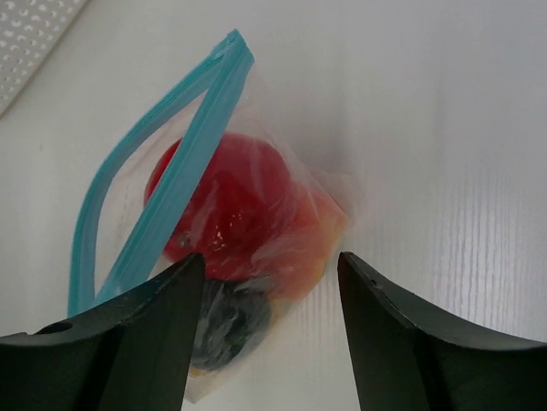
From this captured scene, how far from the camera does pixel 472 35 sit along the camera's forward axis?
0.838 ft

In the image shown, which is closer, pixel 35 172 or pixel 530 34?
pixel 530 34

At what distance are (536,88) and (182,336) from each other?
0.276 m

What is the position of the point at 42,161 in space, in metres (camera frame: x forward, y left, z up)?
(0.367, 0.235, 0.044)

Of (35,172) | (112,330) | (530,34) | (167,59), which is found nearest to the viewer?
(112,330)

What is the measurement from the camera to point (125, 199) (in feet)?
1.105

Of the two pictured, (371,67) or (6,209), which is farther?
(6,209)

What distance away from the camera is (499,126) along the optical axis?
0.817 ft

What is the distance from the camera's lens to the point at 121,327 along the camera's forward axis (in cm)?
7.3

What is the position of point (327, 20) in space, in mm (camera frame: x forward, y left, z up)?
(286, -43, 147)

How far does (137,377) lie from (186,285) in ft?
0.133

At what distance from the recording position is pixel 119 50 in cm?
34.3

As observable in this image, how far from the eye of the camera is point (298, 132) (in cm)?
29.1

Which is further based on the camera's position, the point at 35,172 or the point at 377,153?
the point at 35,172

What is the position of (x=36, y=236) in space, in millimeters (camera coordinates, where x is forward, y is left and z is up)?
(367, 243, -31)

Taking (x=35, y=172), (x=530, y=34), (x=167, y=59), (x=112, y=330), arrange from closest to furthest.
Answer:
(x=112, y=330)
(x=530, y=34)
(x=167, y=59)
(x=35, y=172)

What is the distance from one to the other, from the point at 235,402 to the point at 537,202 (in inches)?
10.98

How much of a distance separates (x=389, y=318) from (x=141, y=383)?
0.059 meters

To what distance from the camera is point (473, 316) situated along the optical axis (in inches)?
9.87

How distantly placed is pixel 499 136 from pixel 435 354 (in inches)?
9.51

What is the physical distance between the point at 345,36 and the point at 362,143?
86mm

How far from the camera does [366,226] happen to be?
274 mm

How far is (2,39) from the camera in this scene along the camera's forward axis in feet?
1.023
